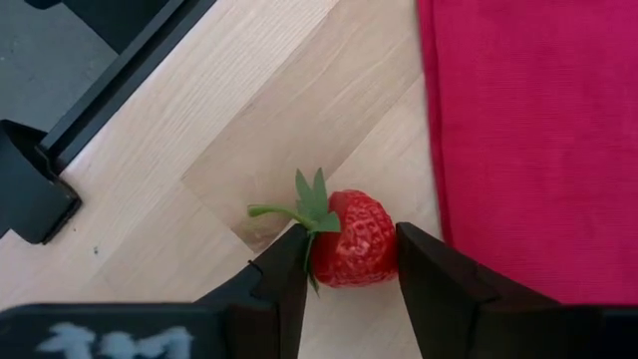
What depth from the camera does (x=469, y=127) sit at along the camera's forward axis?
0.117m

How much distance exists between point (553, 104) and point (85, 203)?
189 millimetres

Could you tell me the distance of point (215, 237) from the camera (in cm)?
12.8

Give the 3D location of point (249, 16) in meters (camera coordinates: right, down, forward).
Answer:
(-0.030, -0.071, 0.137)

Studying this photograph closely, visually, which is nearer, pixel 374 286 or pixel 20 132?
pixel 374 286

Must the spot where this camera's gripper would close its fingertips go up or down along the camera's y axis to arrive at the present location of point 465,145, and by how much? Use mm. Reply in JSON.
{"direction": "up", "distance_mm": 32}

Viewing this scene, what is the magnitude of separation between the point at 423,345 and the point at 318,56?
109 millimetres

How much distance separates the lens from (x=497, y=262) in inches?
4.28

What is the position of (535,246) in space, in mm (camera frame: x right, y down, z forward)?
(73, 22, 108)

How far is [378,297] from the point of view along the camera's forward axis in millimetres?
117

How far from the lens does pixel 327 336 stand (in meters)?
0.118

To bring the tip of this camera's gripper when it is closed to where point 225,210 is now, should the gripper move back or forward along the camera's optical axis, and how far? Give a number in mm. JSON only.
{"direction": "forward", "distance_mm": 19}

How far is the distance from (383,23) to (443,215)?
0.260 feet

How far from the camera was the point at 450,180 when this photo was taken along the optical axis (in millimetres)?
115

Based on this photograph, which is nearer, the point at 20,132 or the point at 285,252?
the point at 285,252

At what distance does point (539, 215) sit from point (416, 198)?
4.1cm

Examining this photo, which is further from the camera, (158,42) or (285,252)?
(158,42)

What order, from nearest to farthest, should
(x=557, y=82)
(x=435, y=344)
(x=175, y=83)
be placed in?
(x=435, y=344) → (x=557, y=82) → (x=175, y=83)

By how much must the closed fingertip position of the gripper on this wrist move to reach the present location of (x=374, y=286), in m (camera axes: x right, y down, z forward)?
(0.009, 0.020, 0.009)

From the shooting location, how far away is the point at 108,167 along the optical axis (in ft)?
0.450

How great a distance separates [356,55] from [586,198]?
0.097 meters

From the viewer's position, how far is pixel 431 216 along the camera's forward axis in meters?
0.117

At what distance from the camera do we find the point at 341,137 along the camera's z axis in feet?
0.413

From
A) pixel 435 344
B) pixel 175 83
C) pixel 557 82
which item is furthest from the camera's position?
pixel 175 83

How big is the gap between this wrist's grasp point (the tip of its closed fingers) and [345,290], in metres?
0.024

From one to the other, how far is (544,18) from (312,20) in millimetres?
88

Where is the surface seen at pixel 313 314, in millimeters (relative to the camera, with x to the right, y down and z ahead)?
(-3, 50, 119)
